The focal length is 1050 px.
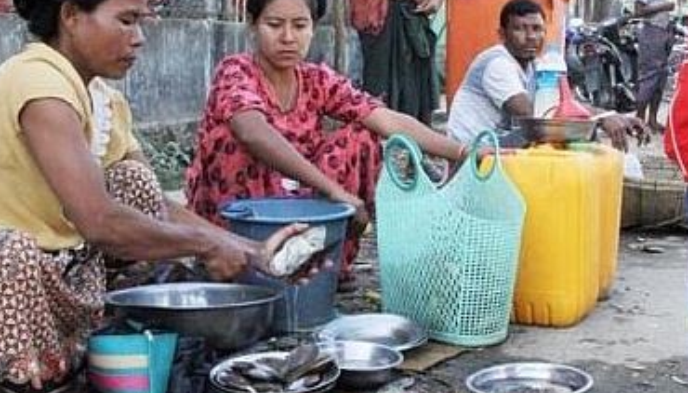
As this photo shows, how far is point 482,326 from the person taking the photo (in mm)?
3468

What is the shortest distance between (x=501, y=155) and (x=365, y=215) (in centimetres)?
53

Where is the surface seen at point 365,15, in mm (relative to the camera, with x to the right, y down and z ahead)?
(120, -1004, 5850)

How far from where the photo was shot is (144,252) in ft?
9.17

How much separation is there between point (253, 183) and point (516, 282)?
1.02 metres

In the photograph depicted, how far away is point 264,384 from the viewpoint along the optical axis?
287 centimetres

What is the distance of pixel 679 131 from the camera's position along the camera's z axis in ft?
7.47

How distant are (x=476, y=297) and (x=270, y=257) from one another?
763 mm

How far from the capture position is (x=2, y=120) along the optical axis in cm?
284

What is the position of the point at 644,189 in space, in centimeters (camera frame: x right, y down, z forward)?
(156, -4, 534)

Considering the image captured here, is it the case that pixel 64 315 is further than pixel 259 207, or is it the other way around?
pixel 259 207

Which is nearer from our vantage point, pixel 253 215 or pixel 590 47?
pixel 253 215

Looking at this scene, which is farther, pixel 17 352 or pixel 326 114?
pixel 326 114

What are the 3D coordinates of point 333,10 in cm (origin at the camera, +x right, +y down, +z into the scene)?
(-8, -159, 900)

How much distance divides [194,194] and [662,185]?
2582 mm

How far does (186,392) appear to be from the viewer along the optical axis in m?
2.87

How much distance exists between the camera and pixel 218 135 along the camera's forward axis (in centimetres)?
386

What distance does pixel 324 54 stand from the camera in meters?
9.02

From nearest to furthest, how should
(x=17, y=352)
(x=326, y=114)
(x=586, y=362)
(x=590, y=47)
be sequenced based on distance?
(x=17, y=352) → (x=586, y=362) → (x=326, y=114) → (x=590, y=47)

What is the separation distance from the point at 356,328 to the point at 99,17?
1271mm

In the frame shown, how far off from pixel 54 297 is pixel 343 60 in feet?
20.4

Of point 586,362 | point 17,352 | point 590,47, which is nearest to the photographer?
point 17,352

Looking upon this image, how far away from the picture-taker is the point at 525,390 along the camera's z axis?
9.64 feet
